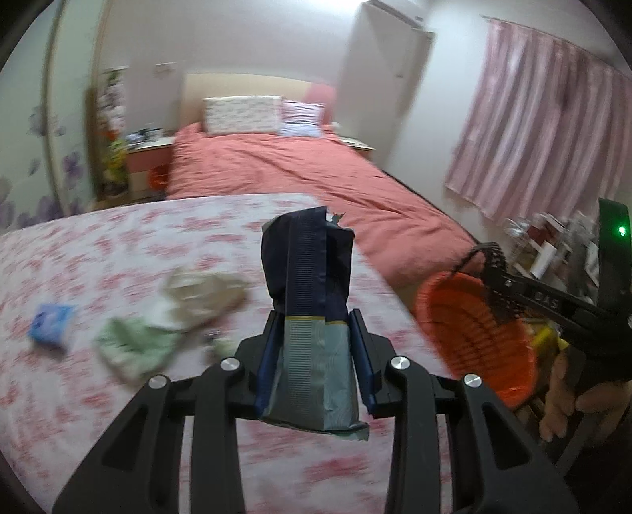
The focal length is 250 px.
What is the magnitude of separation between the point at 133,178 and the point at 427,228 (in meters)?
2.137

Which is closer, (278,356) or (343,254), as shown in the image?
(278,356)

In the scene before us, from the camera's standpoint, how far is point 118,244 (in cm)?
29.0

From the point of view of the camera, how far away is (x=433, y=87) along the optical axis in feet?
7.098

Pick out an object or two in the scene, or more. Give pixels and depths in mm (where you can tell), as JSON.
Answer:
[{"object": "green cloth", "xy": [134, 342], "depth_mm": 173}, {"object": "blue tissue pack", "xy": [50, 324]}, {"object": "floral bedspread", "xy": [118, 398]}, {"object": "basket", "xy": [473, 330], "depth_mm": 455}]

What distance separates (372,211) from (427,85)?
2.397m

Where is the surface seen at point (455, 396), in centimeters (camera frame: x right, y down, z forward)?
(4.8, 4.7, 6.4)

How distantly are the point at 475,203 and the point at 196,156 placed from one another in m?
2.488

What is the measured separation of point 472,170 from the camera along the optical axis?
204.8 cm

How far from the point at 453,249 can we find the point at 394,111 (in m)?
2.383

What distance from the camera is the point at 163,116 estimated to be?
5.177 feet

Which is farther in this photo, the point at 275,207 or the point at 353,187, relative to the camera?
the point at 353,187

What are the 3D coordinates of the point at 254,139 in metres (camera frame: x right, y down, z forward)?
(-0.476, -0.922, 1.728)

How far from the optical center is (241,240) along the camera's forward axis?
14.29 inches

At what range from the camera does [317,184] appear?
1278 mm

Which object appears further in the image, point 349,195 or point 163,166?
point 163,166

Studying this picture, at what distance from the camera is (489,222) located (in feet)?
6.653

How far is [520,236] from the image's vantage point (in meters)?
1.442
